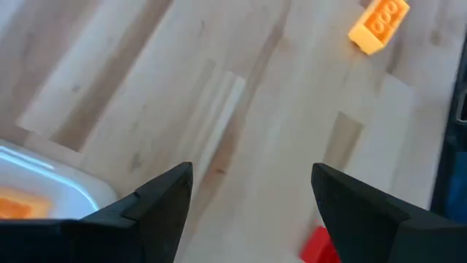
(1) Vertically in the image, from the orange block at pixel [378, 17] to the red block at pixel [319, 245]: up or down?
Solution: down
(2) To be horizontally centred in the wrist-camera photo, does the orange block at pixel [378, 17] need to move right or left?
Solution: left
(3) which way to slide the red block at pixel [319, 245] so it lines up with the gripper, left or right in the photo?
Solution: left
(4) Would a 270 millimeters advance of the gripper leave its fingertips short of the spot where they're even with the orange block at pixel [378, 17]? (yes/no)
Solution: no
